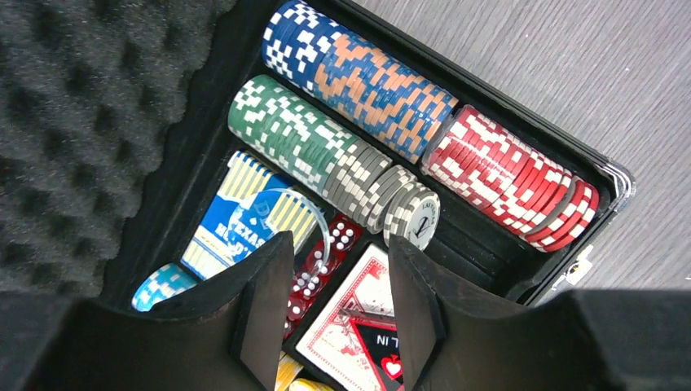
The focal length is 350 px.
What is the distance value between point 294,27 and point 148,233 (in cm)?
15.7

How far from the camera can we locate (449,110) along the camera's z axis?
0.544 feet

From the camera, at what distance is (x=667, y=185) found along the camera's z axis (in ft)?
0.60

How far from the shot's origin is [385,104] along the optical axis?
0.17 meters

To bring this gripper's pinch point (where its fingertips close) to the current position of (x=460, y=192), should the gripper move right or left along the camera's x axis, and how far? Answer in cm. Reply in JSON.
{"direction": "right", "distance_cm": 6.1}

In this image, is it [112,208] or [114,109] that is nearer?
[114,109]

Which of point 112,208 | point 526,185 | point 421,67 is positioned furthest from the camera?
point 112,208

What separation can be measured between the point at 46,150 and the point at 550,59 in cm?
25.8

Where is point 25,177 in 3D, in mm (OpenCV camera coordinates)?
(-150, -9, 163)

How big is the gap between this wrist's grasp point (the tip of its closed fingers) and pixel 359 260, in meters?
0.06

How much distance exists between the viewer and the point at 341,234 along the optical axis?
0.21 metres

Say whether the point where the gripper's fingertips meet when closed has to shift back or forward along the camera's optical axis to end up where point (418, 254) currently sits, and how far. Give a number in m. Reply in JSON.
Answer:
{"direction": "back", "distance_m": 0.037}

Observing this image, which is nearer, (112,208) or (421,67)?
(421,67)

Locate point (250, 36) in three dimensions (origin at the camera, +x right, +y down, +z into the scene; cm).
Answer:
(-5.2, -8.7, 19.1)

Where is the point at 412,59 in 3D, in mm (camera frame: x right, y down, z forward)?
(35, -71, 181)

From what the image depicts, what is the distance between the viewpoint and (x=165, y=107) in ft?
0.64

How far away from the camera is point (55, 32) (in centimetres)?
14.0

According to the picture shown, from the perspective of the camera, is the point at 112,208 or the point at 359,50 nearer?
the point at 359,50

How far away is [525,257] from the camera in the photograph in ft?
0.61

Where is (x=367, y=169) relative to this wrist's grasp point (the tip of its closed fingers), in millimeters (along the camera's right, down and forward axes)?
(14, -32, 30)

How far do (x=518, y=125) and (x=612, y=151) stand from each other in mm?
63

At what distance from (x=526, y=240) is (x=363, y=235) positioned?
0.281 ft

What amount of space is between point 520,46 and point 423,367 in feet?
0.60

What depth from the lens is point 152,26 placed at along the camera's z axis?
0.17m

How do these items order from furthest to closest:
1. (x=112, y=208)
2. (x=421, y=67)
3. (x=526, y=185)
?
1. (x=112, y=208)
2. (x=421, y=67)
3. (x=526, y=185)

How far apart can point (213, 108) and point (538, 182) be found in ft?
0.57

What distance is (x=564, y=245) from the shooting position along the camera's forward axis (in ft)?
0.53
